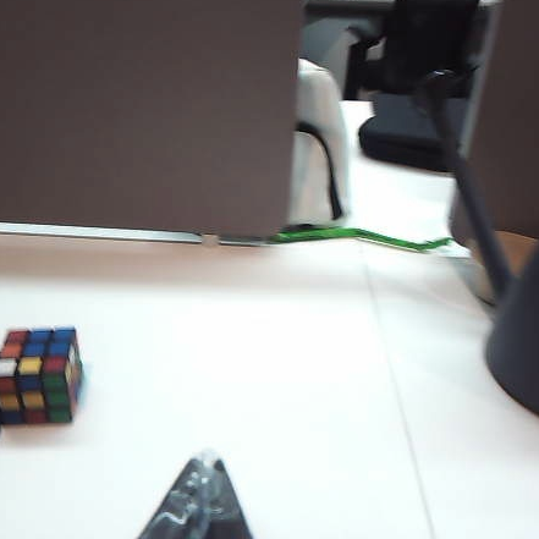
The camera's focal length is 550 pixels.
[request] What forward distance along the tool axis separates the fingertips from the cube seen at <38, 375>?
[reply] 25.7 centimeters more.
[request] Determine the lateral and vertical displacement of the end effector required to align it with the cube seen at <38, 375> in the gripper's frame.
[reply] Shift 17.0 centimeters to the left and 23.9 centimeters down.
